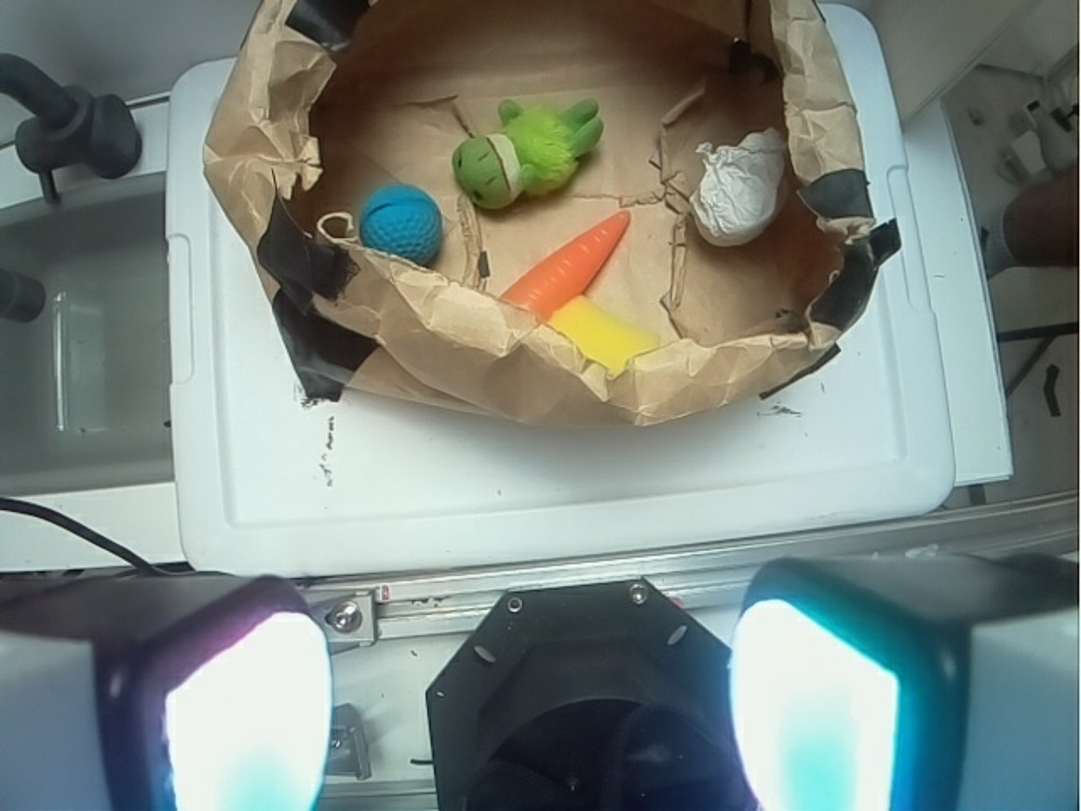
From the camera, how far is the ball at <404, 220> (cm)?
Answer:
About 27.0 centimeters from the camera.
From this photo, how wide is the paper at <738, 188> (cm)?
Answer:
Around 3.6 centimeters, I'd say.
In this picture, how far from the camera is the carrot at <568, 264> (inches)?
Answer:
11.5 inches or so.
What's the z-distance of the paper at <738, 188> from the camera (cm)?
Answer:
Depth: 25.4 centimeters.
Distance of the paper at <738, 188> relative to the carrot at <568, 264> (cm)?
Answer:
About 8.9 centimeters, straight-line.
